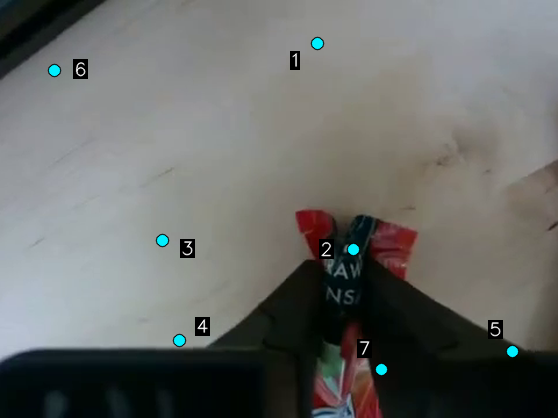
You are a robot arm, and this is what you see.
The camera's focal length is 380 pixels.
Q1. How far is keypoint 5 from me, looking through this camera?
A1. 5.5 centimetres

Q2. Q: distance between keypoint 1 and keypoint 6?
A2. 6.5 centimetres

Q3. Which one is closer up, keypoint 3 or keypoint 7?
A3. keypoint 7

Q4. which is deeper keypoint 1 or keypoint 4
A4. keypoint 4

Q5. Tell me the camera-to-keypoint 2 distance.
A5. 8.9 centimetres

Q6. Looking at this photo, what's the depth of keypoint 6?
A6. 9.7 centimetres

